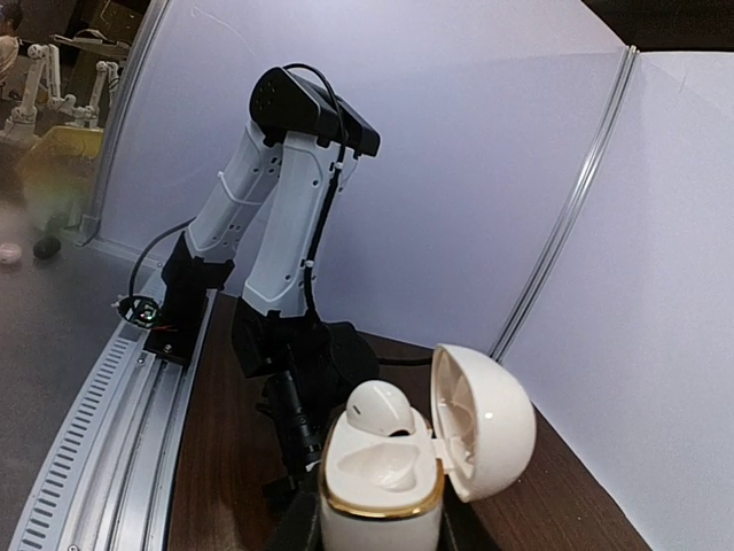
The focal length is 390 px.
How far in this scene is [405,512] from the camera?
2.38 inches

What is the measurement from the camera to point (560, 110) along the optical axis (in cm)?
79.7

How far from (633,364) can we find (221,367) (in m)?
0.737

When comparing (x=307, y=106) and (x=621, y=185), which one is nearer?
(x=307, y=106)

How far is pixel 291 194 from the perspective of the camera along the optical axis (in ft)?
1.147

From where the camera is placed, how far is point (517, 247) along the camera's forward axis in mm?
906

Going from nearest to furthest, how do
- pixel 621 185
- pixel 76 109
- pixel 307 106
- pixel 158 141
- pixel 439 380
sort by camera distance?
1. pixel 439 380
2. pixel 307 106
3. pixel 158 141
4. pixel 621 185
5. pixel 76 109

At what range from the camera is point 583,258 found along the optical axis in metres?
0.840

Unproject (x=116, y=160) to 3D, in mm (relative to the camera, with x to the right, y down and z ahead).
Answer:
(-491, -216, 613)

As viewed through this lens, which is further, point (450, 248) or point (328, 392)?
point (450, 248)

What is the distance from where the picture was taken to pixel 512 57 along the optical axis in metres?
0.723

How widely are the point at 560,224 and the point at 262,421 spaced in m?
0.825

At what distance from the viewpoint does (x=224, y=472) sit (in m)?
0.349

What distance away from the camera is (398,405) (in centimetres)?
8.3

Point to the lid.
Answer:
(481, 419)

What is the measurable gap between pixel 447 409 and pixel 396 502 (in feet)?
0.093

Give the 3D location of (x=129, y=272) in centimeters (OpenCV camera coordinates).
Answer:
(-44.0, -0.1, 60.9)

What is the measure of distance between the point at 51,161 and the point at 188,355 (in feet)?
2.332
